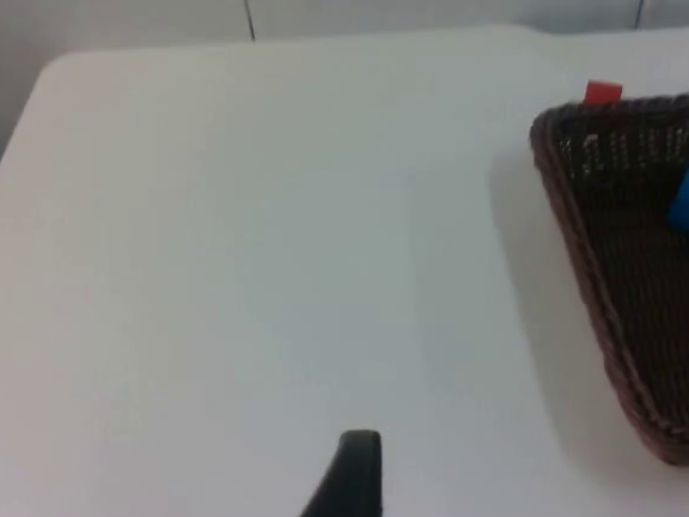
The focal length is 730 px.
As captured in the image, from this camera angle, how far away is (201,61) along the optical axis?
750mm

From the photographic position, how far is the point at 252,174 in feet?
2.053

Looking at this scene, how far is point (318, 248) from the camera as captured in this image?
561 millimetres

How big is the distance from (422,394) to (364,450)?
1.212 feet

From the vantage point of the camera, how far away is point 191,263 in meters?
0.557

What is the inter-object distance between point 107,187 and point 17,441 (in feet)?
0.778

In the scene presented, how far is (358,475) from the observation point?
0.096 metres

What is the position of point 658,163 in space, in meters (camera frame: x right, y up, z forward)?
(0.244, 0.074, 0.570)

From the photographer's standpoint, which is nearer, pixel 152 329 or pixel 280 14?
pixel 152 329

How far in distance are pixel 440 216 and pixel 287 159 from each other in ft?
0.484

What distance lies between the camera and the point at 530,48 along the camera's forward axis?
2.407 feet

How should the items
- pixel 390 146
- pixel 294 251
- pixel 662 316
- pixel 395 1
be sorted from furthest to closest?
pixel 395 1 → pixel 390 146 → pixel 294 251 → pixel 662 316

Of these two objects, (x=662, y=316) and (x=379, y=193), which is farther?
(x=379, y=193)

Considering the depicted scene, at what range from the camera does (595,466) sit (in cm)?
42.6

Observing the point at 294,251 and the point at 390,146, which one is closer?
the point at 294,251

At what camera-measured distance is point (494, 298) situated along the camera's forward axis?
0.516 metres

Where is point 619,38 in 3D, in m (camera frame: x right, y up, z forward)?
(0.273, 0.218, 0.736)

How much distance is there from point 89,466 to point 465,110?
0.432 m

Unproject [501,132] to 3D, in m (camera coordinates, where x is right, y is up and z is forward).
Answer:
(0.138, 0.111, 0.645)

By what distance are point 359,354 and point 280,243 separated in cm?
12.3

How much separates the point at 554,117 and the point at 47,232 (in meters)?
0.402

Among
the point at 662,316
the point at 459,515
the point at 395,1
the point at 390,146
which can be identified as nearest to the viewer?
the point at 459,515

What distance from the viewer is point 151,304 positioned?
53.3 cm
